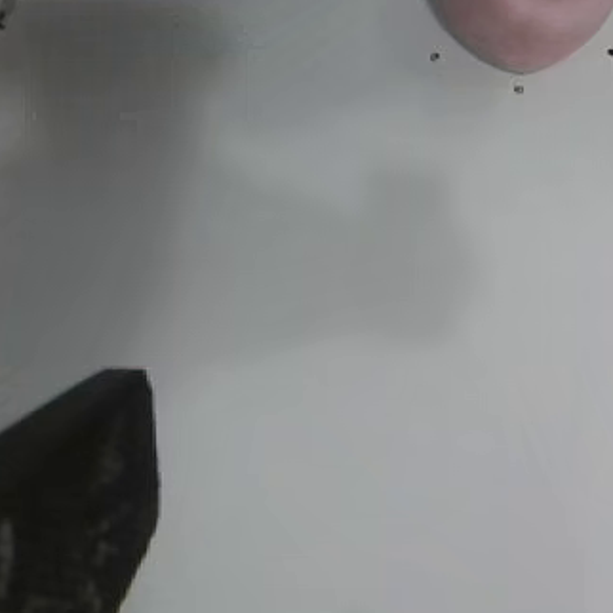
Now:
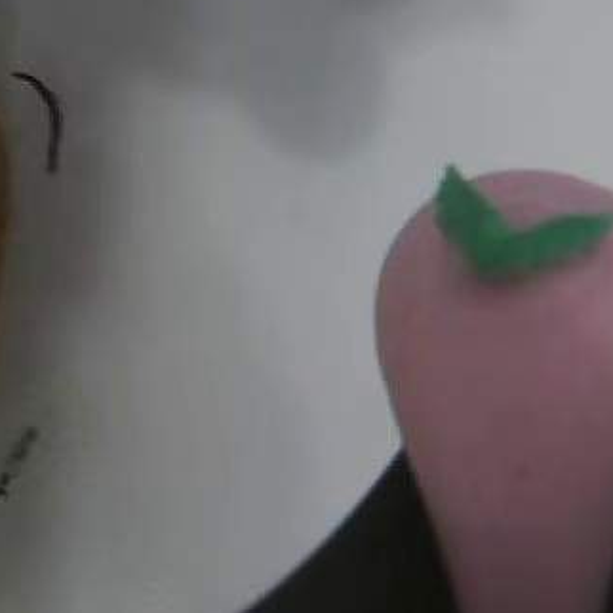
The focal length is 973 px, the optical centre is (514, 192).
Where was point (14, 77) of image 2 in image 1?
out of view
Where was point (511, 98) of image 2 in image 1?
out of view
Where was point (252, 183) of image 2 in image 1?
out of view
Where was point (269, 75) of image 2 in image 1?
out of view
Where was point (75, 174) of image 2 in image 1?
out of view
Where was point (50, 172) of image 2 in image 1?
out of view
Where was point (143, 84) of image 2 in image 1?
out of view
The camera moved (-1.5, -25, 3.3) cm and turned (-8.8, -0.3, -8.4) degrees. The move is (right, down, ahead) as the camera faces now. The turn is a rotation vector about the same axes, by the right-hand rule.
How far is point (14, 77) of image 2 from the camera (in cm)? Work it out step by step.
Match in image 1: out of view, so can't triangulate
Estimated depth ≈ 32.5 cm
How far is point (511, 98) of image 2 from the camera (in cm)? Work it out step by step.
Match in image 1: out of view, so can't triangulate
Estimated depth ≈ 32.3 cm
